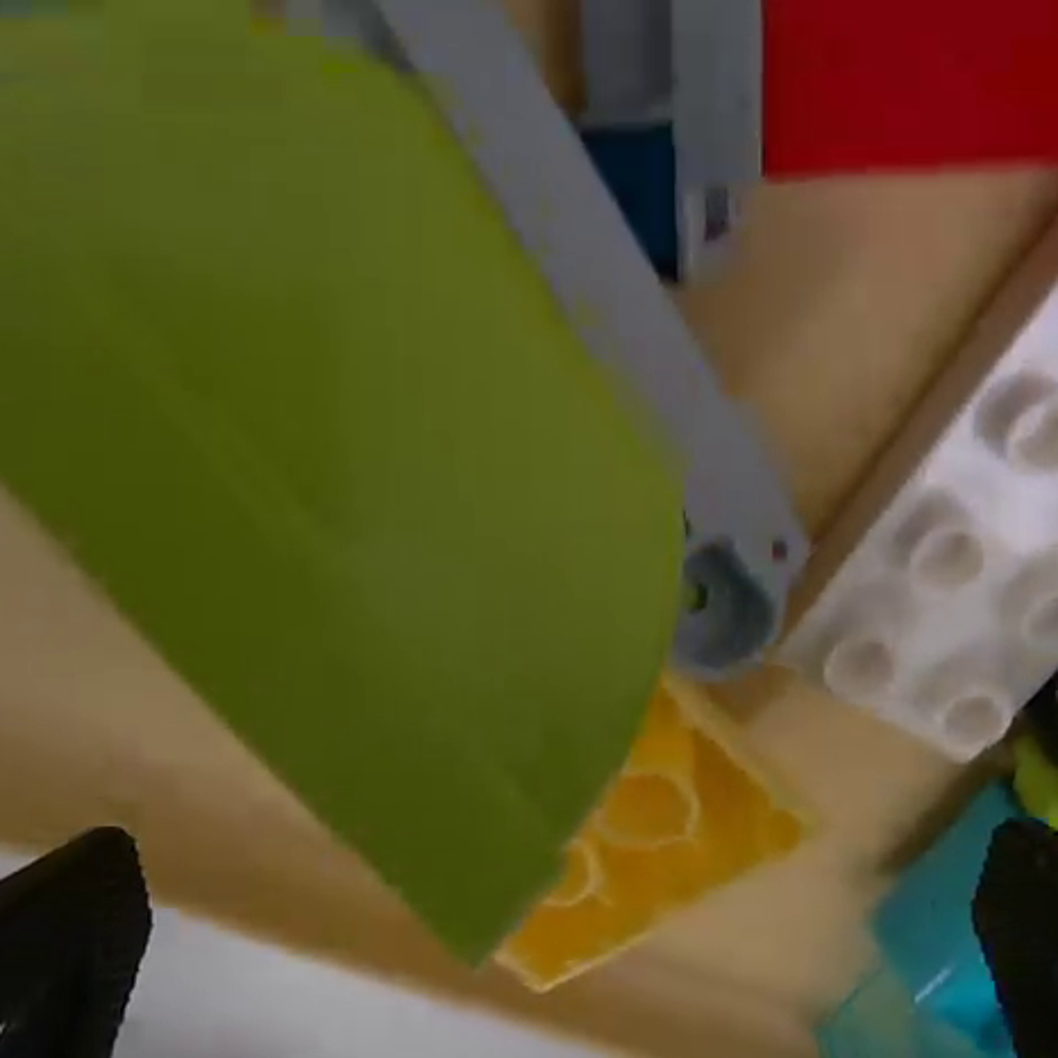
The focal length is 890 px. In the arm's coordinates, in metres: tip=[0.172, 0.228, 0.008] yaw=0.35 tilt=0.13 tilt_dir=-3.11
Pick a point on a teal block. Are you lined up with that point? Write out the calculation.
Teal block: pixel (927, 950)
Going straight down, the gripper lands at: (594, 687)
Offset right in the image ≈ 0.050 m
Offset up in the image ≈ -0.035 m
Image right, in the arm's axes = (cos(yaw), sin(yaw)) = (cos(0.35), sin(0.35)) = (0.939, 0.343)
Image up, in the arm's axes = (-sin(yaw), cos(yaw)) = (-0.343, 0.939)
Move = offset right × image right + offset up × image up = 0.050 × (0.939, 0.343) + (-0.035) × (-0.343, 0.939) = (0.059, -0.016) m
Goal = tip + move = (0.172, 0.228) + (0.059, -0.016) = (0.231, 0.212) m
Distance to move = √(0.059² + (-0.016)²) = 0.061 m
Lined up (within 0.02 m)? 0.061 ≥ 0.02, so no
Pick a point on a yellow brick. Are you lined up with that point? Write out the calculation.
Yellow brick: pixel (655, 845)
Going straight down, the gripper lands at: (594, 687)
Offset right in the image ≈ 0.010 m
Offset up in the image ≈ -0.013 m
Image right, in the arm's axes = (cos(yaw), sin(yaw)) = (cos(0.35), sin(0.35)) = (0.939, 0.343)
Image up, in the arm's axes = (-sin(yaw), cos(yaw)) = (-0.343, 0.939)
Move = offset right × image right + offset up × image up = 0.010 × (0.939, 0.343) + (-0.013) × (-0.343, 0.939) = (0.014, -0.009) m
Goal = tip + move = (0.172, 0.228) + (0.014, -0.009) = (0.186, 0.219) m
Distance to move = √(0.014² + (-0.009)²) = 0.017 m
Lined up (within 0.02 m)? 0.017 < 0.02, so yes
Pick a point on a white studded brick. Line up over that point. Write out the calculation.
White studded brick: pixel (1040, 427)
Going straight down, the gripper lands at: (594, 687)
Offset right in the image ≈ 0.049 m
Offset up in the image ≈ 0.044 m
Image right, in the arm's axes = (cos(yaw), sin(yaw)) = (cos(0.35), sin(0.35)) = (0.939, 0.343)
Image up, in the arm's axes = (-sin(yaw), cos(yaw)) = (-0.343, 0.939)
Move = offset right × image right + offset up × image up = 0.049 × (0.939, 0.343) + 0.044 × (-0.343, 0.939) = (0.031, 0.058) m
Goal = tip + move = (0.172, 0.228) + (0.031, 0.058) = (0.203, 0.286) m
Distance to move = √(0.031² + 0.058²) = 0.066 m
Lined up to begin with (within 0.02 m)? 0.066 ≥ 0.02, so no
